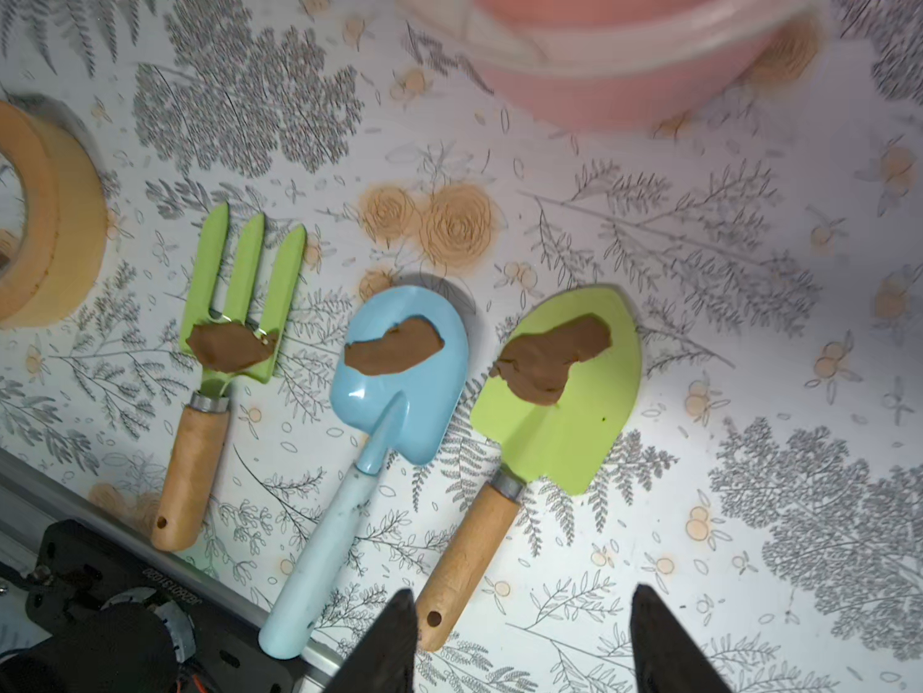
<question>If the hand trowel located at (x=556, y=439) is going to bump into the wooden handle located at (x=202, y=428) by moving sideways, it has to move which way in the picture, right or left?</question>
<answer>left</answer>
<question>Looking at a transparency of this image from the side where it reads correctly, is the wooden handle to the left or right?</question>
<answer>left</answer>
